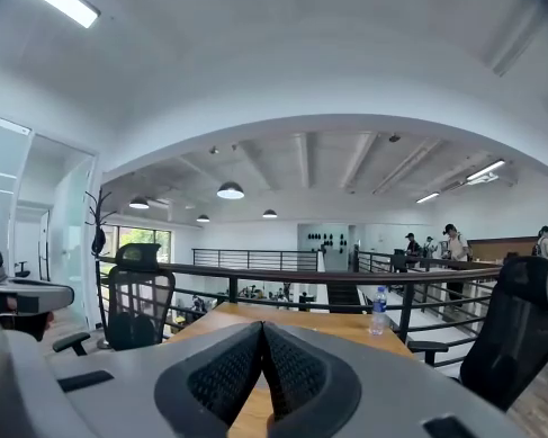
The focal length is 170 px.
> Tell me how far it is between the spot at (159, 279) and the spot at (143, 318). (Unit: centimetres) Digits only.
25.4
> Find the depth of the spot at (306, 164). (Unit: centimetres) Digits only.
503.9
> Which sits closer to the camera, the spot at (406, 305) or the spot at (159, 279), in this frame?
spot at (159, 279)
> Quick one: depth of the spot at (217, 320) (centimetres)? Digits only.
77.5
> Nearer to camera: the spot at (143, 318), or the spot at (350, 275)?
spot at (143, 318)
> How far away does the spot at (405, 352) sit from the point where this was shot (centimetres)? Digits only.
45.3
> Give me the direct distance from the spot at (350, 275) to the spot at (405, 352). (Unit: centimetres) Digits only.
61.2
